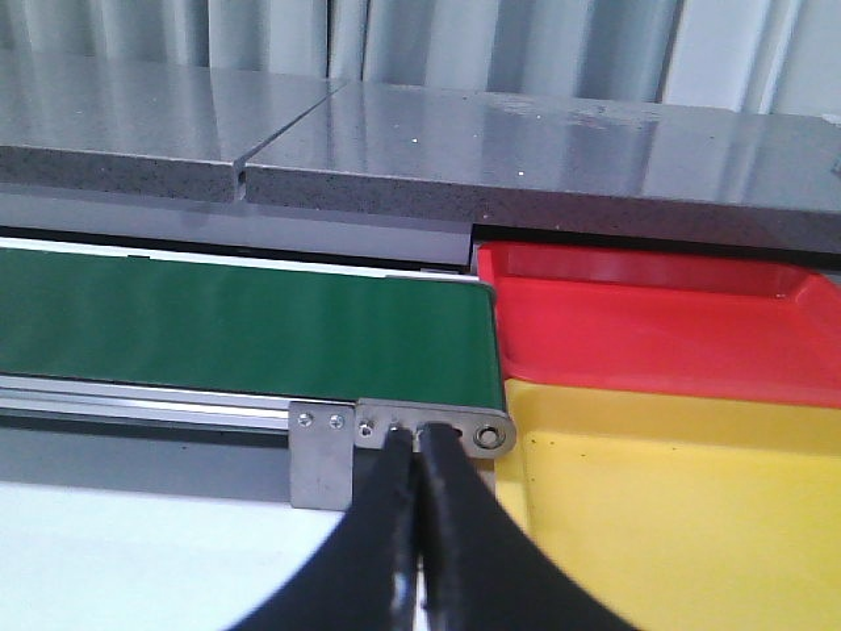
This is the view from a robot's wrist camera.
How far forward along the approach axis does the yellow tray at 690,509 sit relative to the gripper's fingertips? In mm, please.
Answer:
202 millimeters
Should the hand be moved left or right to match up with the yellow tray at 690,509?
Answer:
right
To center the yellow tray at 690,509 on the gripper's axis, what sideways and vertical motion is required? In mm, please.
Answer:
148 millimeters to the right / 165 millimeters down
